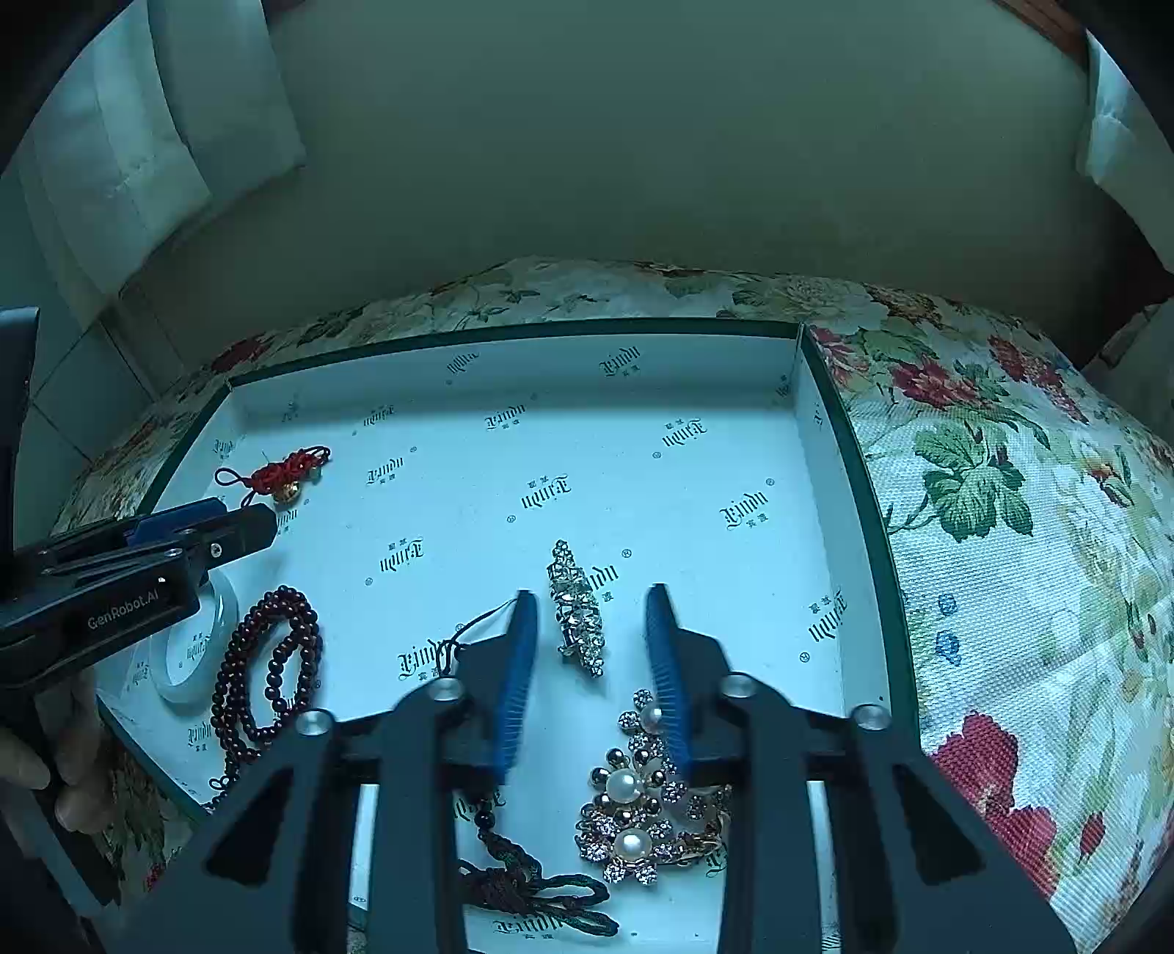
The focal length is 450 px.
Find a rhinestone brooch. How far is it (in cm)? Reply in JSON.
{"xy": [578, 617], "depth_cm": 12.6}
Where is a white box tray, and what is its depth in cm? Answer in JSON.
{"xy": [661, 382], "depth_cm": 18.8}
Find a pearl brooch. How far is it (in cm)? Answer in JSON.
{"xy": [639, 808], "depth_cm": 9.0}
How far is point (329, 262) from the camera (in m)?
0.358
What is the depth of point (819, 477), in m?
0.147
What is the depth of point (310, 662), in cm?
12.3
